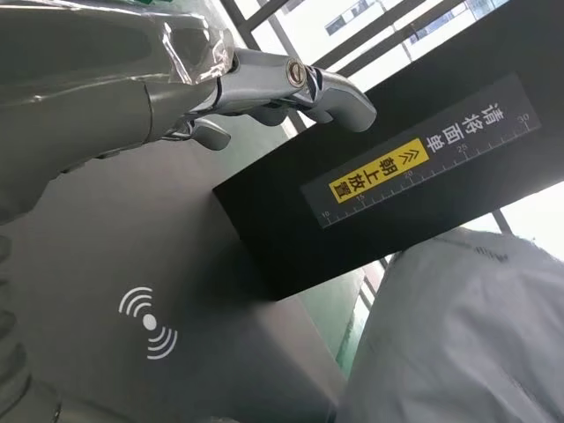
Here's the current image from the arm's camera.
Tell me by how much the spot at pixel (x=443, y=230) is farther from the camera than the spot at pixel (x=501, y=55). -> 45 mm.
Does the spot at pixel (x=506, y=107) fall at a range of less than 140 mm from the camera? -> Nope.
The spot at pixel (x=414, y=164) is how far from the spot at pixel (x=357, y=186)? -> 53 mm.
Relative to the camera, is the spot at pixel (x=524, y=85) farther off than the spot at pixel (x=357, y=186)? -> Nope.
